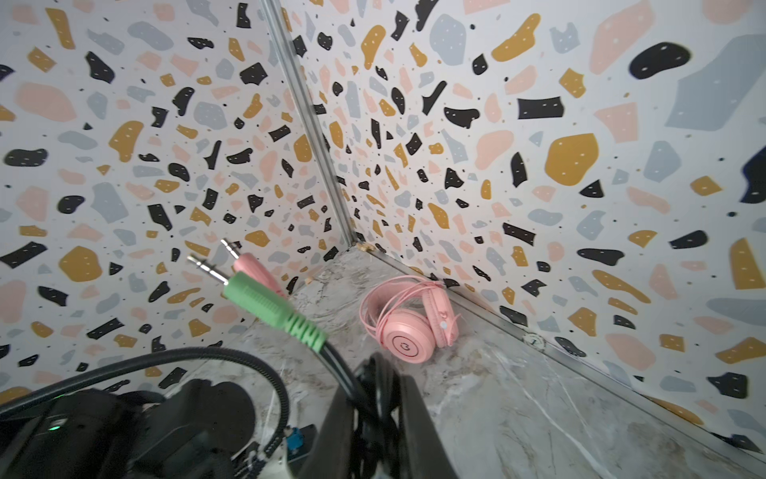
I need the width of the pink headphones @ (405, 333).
About 15.5 cm
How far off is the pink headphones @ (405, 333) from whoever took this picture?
About 47.6 cm
